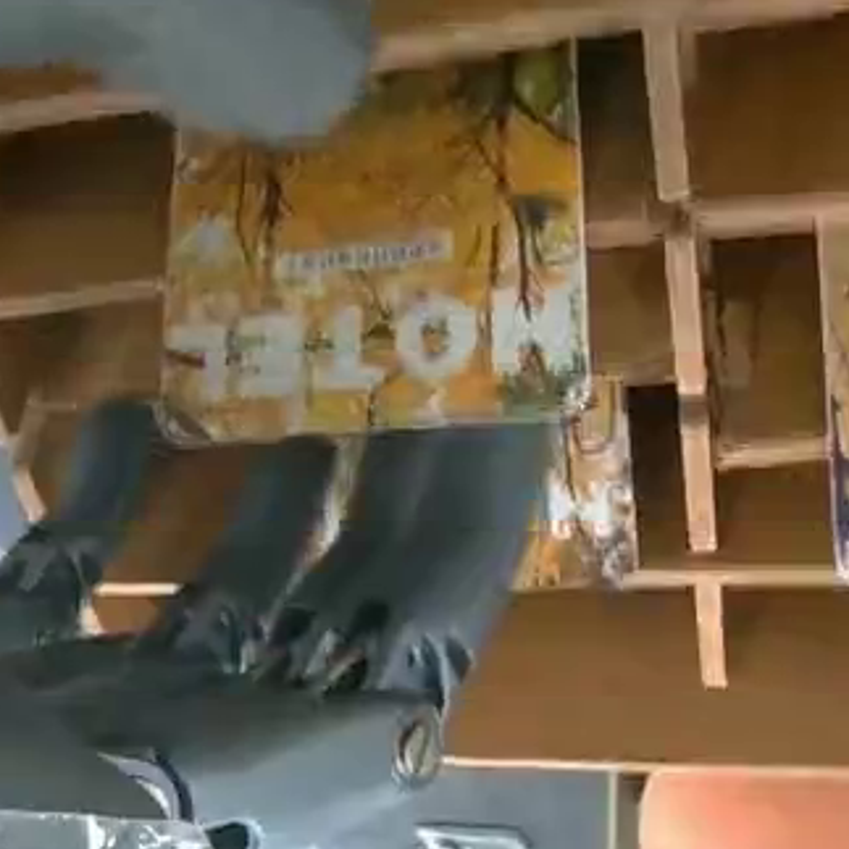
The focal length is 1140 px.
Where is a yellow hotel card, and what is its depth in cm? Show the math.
Pixel: (379, 266)
Opposite edges: (166, 265), (581, 233)
Apparent size = sqrt((581 - 166)^2 + (265 - 233)^2) = 416 px
Actual size ≈ 5.3 cm
Distance from the camera = focal length * actual size / apparent size = 1140 * 5.3 / 416 = 14.5 cm
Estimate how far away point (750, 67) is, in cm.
13.9
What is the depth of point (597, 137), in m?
0.14
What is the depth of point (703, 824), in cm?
51.9
